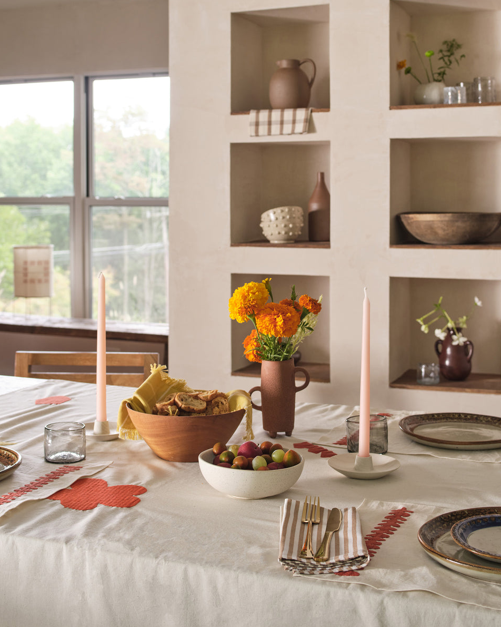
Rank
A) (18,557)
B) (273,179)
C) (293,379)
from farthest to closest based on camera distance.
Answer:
(273,179) → (293,379) → (18,557)

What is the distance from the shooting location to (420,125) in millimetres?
2697

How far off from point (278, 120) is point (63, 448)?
186 cm

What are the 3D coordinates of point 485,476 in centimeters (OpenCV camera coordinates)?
(43, 30, 130)

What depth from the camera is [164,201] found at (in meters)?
3.97

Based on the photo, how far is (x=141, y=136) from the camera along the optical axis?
402 cm

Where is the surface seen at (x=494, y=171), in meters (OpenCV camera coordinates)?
(1.01, -0.59, 2.91)

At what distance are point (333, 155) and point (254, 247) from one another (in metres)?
0.49

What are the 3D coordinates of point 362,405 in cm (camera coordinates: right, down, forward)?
(20, 16, 125)

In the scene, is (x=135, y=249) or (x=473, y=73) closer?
(x=473, y=73)

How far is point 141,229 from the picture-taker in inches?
160

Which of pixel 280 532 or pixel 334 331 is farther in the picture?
pixel 334 331

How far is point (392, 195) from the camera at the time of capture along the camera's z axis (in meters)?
2.79

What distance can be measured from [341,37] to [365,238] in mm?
791

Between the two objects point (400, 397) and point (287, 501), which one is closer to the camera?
point (287, 501)

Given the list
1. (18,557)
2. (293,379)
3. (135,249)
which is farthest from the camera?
(135,249)

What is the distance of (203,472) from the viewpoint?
1.19 metres

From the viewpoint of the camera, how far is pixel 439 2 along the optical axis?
2705mm

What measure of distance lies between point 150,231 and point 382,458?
9.70 ft

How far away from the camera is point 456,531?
99 cm

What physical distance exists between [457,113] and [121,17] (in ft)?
6.99

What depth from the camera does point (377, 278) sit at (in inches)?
109

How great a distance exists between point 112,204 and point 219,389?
61.9 inches
